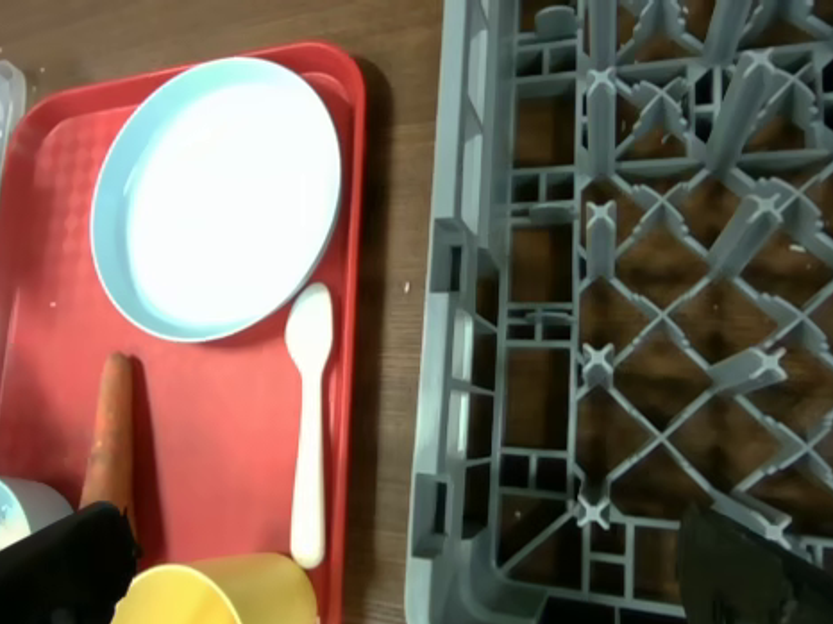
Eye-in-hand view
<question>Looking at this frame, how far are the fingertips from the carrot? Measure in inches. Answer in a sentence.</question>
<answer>The straight-line distance between the gripper tips and the carrot is 12.4 in.</answer>
